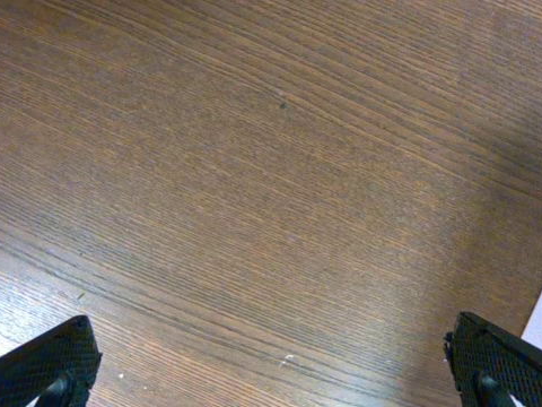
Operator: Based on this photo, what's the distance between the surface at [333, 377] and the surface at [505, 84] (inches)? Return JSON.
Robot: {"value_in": 8.4}
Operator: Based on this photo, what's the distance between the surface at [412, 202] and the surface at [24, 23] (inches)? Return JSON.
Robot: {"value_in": 10.9}
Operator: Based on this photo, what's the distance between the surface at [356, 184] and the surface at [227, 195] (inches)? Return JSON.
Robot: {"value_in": 3.2}
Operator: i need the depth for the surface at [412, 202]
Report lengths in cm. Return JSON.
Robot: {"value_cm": 22.8}
